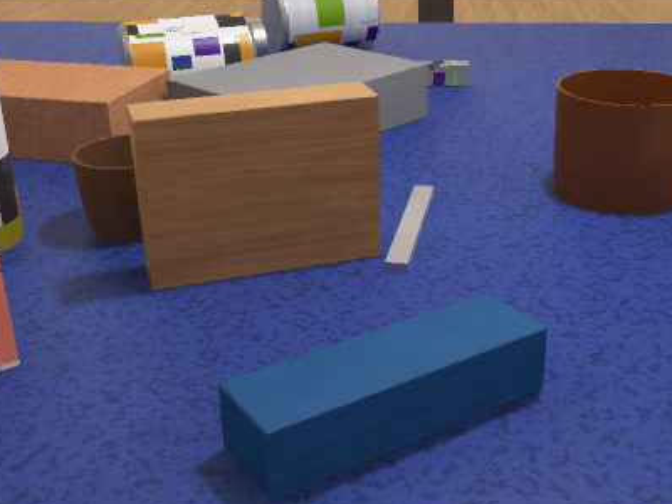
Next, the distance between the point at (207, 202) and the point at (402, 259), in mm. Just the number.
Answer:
112
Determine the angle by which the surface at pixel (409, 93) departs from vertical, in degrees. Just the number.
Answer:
0
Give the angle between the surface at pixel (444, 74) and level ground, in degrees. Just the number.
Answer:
88
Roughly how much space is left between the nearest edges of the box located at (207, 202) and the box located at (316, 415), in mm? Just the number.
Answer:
117
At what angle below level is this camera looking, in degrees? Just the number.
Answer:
25
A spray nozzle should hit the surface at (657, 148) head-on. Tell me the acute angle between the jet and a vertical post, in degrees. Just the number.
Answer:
88
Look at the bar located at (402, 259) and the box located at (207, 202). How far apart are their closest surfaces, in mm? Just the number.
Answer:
6
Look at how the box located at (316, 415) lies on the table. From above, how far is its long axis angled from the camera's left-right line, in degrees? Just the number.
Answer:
32
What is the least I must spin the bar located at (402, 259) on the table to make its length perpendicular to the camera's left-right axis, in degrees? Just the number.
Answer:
13
